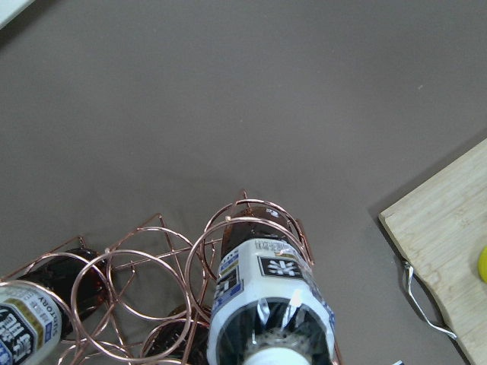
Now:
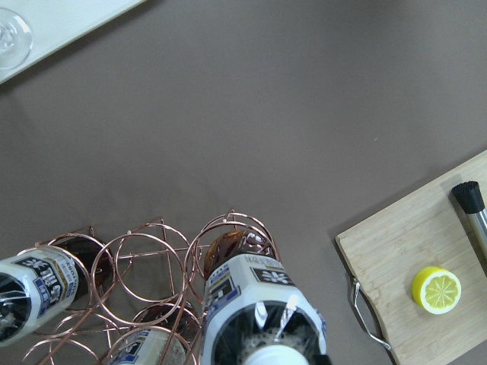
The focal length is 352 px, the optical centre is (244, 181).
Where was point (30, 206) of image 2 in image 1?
[5, 220]
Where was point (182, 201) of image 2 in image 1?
[184, 192]
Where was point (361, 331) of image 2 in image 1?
[419, 321]
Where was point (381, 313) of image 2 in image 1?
[442, 299]
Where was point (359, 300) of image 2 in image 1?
[414, 287]
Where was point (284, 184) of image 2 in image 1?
[308, 157]
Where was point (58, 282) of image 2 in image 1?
[25, 330]
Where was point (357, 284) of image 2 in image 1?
[410, 268]
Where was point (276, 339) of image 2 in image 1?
moved
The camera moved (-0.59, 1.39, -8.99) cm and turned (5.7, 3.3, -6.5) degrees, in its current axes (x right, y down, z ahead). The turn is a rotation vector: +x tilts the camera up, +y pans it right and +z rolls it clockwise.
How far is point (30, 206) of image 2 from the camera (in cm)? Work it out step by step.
In image 1: (5, 220)
Lens distortion: small
Without the rotation = (5, 220) rotated by (-5.7, -3.3, 6.5) degrees = (-34, 228)
Disparity in x = -34 - 30 = -64 px
Pixels from centre = -34 - 244 = -278 px
Depth = (focal length * move right - pixels from centre * move ahead) / disparity = (352 * (-0.59) - (-278) * (-8.99)) / (-64) = (-207.68 - 2499.22) / (-64) = -2706.9 / (-64) = 42.3 cm
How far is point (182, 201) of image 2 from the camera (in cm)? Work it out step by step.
In image 1: (184, 192)
Lens distortion: small
Without the rotation = (184, 192) rotated by (-5.7, -3.3, 6.5) degrees = (160, 219)
Disparity in x = 160 - 182 = -22 px
Pixels from centre = 160 - 244 = -84 px
Depth = (focal length * move right - pixels from centre * move ahead) / disparity = (352 * (-0.59) - (-84) * (-8.99)) / (-22) = (-207.68 - 755.16) / (-22) = -962.84 / (-22) = 43.8 cm
